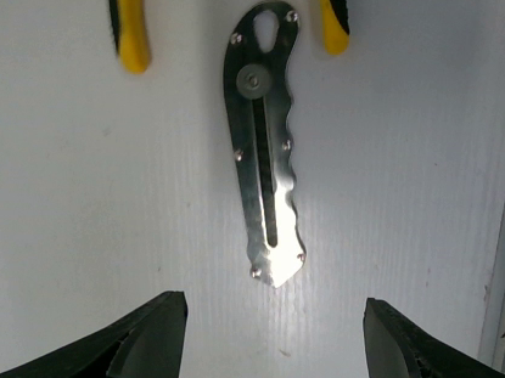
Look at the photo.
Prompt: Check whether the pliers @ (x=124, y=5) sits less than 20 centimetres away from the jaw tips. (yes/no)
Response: Yes

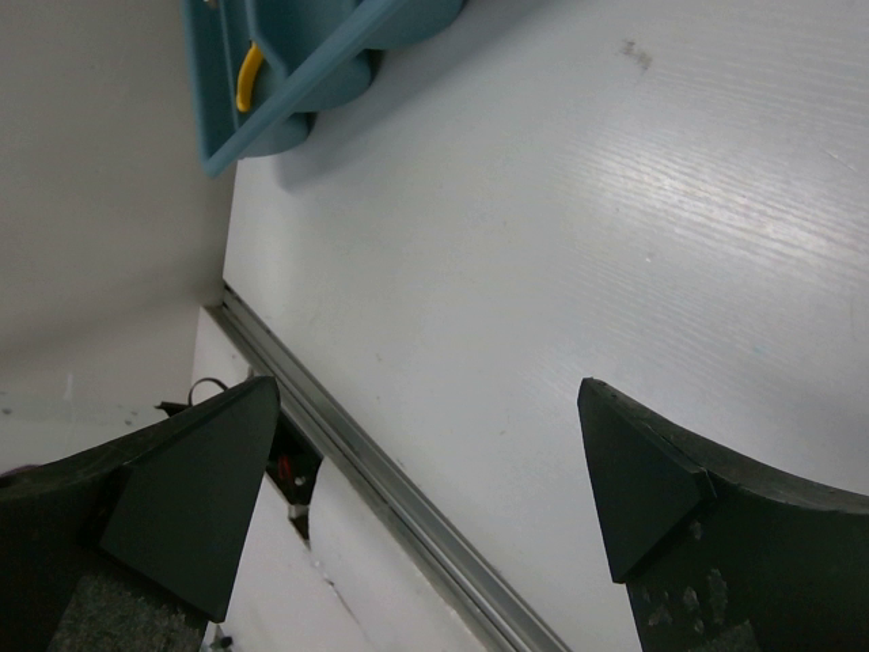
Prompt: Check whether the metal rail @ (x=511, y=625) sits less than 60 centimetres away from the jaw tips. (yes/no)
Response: Yes

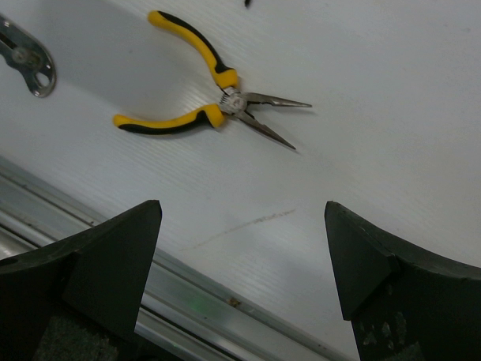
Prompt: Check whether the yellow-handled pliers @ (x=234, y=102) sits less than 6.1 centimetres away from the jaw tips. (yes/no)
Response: No

